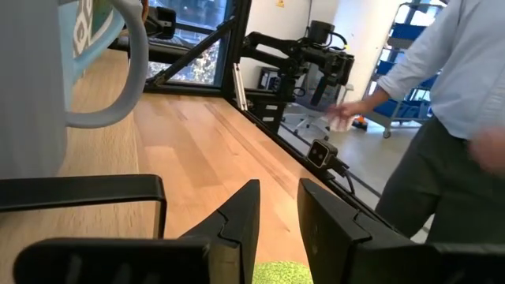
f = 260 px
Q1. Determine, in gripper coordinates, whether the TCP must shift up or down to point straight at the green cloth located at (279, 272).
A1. down

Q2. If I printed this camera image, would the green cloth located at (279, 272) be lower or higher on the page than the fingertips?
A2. lower

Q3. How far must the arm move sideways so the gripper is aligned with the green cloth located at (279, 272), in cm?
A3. 1.3 centimeters to the right

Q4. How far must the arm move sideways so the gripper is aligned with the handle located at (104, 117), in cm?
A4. 7.9 centimeters to the left

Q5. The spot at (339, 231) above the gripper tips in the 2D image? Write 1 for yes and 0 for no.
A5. 0

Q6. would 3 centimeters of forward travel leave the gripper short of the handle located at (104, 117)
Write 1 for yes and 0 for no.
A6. 0

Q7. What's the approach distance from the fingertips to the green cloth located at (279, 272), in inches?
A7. 3.4 inches

